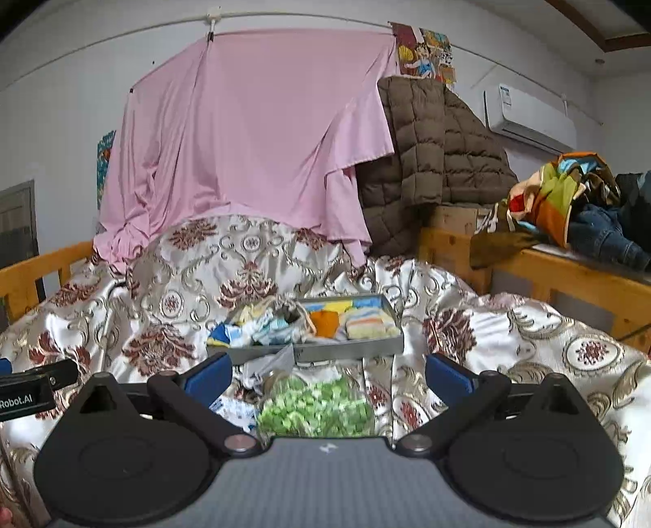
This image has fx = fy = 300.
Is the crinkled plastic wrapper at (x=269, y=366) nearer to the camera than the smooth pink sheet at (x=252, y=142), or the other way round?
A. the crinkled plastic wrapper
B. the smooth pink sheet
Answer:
A.
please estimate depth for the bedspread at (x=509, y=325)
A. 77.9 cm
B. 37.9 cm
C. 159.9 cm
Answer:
B.
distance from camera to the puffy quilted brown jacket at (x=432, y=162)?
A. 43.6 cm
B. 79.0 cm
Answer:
B.
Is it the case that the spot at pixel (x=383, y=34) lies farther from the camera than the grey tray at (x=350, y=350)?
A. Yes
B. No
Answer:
A.
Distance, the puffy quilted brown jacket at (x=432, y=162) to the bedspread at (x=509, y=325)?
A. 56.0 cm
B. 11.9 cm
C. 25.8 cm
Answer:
A.
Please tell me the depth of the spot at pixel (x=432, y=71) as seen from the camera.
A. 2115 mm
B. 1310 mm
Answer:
B.
